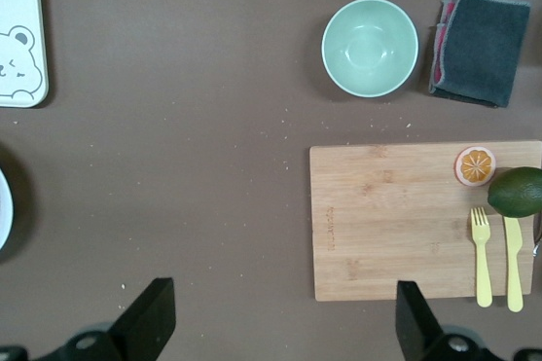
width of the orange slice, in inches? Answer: About 2.2 in
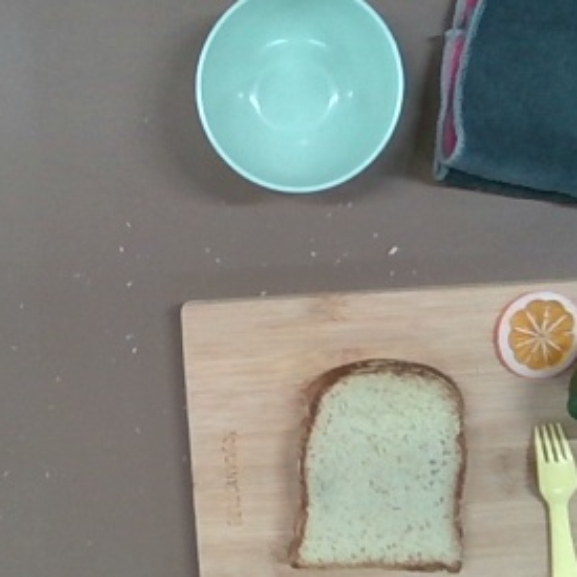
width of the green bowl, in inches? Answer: About 4.8 in
